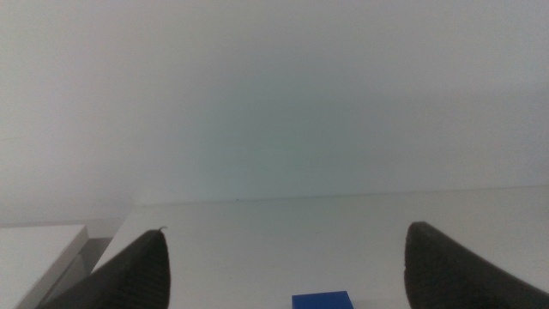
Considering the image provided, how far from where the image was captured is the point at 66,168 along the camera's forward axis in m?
0.628

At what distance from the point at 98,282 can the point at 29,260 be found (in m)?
0.510

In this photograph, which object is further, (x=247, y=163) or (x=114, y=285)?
(x=247, y=163)

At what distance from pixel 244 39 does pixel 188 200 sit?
0.278 meters

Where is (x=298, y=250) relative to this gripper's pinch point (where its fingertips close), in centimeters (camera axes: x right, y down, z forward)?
(2.8, 9.5, 39.5)

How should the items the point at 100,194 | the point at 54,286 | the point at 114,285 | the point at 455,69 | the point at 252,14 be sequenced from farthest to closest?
the point at 100,194, the point at 455,69, the point at 252,14, the point at 54,286, the point at 114,285

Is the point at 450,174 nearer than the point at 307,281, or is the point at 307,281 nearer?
the point at 307,281

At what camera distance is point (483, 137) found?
24.93 inches

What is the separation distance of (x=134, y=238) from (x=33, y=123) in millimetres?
242

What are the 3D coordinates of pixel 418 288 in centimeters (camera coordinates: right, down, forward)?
(4.1, 3.8, 11.0)

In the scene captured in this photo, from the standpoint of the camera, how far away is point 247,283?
45.2cm

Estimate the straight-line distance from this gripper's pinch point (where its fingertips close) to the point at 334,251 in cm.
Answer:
40.6

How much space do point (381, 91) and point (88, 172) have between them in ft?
1.582

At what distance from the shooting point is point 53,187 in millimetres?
638

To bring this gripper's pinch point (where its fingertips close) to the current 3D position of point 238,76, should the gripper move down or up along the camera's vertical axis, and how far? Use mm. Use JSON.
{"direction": "up", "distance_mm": 149}

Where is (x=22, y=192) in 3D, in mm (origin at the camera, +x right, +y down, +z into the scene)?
(-412, 62, 639)

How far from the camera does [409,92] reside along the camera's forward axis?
1.978ft

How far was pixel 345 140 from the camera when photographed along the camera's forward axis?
626mm

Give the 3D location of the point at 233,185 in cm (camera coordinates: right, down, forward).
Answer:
(-6.7, 5.2, 64.8)

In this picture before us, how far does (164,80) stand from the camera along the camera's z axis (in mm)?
584

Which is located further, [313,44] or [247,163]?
[247,163]

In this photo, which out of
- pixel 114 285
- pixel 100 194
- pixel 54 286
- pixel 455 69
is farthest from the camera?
pixel 100 194

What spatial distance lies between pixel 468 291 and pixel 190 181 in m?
0.587

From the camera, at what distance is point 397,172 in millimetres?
650

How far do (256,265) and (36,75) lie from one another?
0.425 meters

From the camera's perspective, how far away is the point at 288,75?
1.926 ft

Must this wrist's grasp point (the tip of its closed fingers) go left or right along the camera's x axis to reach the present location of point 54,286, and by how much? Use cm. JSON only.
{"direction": "left", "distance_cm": 27.8}
